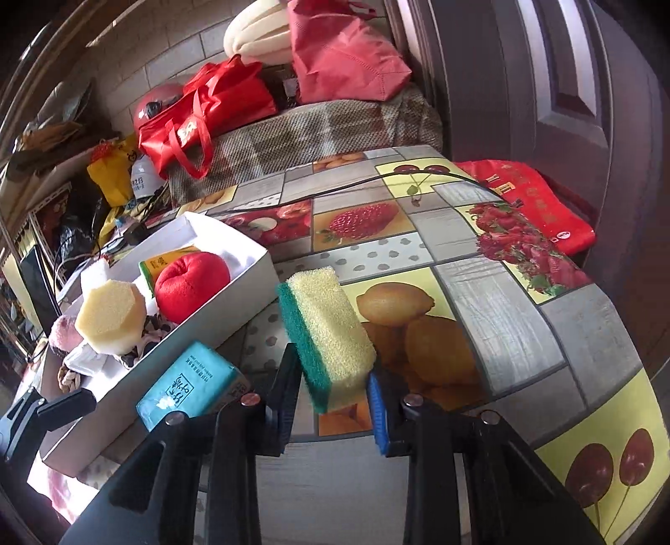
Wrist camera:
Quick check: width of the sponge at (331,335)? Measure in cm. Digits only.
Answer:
2.9
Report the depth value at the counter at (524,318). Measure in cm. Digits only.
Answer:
13.7
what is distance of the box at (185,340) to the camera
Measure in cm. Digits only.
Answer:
15.6
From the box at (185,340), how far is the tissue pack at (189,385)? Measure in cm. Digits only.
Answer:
3.8
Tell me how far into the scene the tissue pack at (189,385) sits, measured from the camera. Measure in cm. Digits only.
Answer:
13.0
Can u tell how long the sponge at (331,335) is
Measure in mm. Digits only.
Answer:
65
